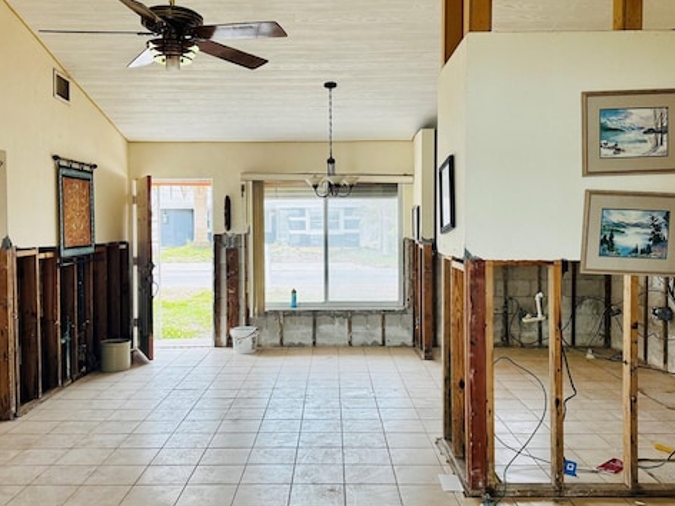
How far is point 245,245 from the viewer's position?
7.56m

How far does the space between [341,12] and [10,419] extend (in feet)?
15.4

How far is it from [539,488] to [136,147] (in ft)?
22.0

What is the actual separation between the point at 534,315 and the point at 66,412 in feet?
19.8

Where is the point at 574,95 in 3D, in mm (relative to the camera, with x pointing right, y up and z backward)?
(1435, 961, -3167)

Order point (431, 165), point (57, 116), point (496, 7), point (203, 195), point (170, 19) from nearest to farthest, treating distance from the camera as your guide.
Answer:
point (170, 19)
point (496, 7)
point (57, 116)
point (431, 165)
point (203, 195)

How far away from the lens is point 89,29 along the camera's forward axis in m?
4.78

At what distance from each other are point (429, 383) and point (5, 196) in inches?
181

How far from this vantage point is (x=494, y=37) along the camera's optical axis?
316 cm

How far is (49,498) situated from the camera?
11.0ft

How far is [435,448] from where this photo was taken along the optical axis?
4.08m

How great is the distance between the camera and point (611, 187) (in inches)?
125

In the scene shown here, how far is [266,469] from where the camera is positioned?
3.73 meters

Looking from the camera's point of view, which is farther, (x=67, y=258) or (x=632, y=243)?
(x=67, y=258)

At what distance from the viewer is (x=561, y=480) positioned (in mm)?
3337

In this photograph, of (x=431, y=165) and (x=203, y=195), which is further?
(x=203, y=195)

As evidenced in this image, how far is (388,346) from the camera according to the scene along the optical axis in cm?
762

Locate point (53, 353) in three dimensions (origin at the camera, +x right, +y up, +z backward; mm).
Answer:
(-3031, -1073, -5552)

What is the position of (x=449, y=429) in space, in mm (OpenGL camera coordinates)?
(876, -1378, -4137)

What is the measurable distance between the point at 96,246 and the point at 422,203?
423 centimetres

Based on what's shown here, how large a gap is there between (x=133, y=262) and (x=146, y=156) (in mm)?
1591

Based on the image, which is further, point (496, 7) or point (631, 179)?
point (496, 7)

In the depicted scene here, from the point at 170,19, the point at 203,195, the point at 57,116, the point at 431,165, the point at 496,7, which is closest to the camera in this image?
the point at 170,19
